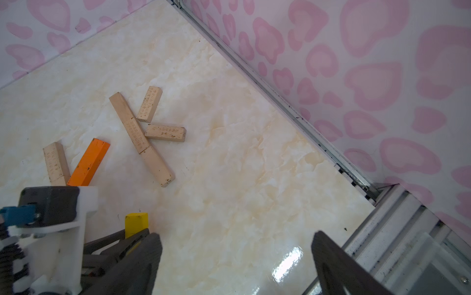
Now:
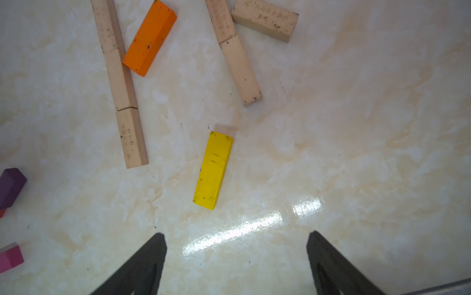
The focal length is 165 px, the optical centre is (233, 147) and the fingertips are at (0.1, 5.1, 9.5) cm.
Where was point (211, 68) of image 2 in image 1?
[137, 169]
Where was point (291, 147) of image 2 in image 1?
[201, 204]
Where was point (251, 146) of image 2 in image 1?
[173, 213]
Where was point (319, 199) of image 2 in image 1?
[229, 235]
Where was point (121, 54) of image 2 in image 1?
[66, 179]
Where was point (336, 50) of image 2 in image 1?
[212, 139]
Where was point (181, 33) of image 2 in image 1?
[114, 153]
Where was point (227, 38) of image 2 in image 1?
[143, 149]
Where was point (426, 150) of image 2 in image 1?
[277, 178]
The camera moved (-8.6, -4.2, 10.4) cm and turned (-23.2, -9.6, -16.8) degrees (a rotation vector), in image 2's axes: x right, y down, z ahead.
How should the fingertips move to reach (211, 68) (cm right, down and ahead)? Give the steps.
Same point in image 1: (137, 169)
Lens distortion: small
With the camera's turn undone = (137, 169) rotated by (23.2, 9.6, 16.8) degrees = (174, 78)
Disparity in x = 174 − 211 = -37 px
Pixels from centre = 174 − 233 = -59 px
Depth = (focal length × move right − pixels from centre × move ahead) / disparity = (165 × (-8.6) − (-59) × 10.4) / (-37) = (-1419 − (-613.6)) / (-37) = -805.4 / (-37) = 21.8 cm
Right of the camera ≈ -2.9 cm
Down from the camera ≈ -9.7 cm
Offset = (right, down, depth) − fingertips = (-2.9, -9.7, 21.8) − (0.1, 5.1, 9.5) = (-3.0, -14.8, 12.3) cm
Would closing now pinch that exact spot? no
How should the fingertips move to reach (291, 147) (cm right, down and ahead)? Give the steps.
Same point in image 1: (201, 204)
Lens distortion: small
With the camera's turn undone = (201, 204) rotated by (23.2, 9.6, 16.8) degrees = (225, 128)
Disparity in x = 225 − 291 = -66 px
Pixels from centre = 225 − 233 = -8 px
Depth = (focal length × move right − pixels from centre × move ahead) / disparity = (165 × (-8.6) − (-8) × 10.4) / (-66) = (-1419 − (-83.2)) / (-66) = -1335.8 / (-66) = 20.2 cm
Right of the camera = (x − centre x) × depth / focal length = (291 − 233) × 20.2 / 165 = 7.1 cm
Down from the camera = (y − centre y) × depth / focal length = (147 − 147) × 20.2 / 165 = 0.0 cm
Offset = (right, down, depth) − fingertips = (7.1, 0.0, 20.2) − (0.1, 5.1, 9.5) = (7.0, -5.1, 10.7) cm
Would closing now pinch that exact spot? no
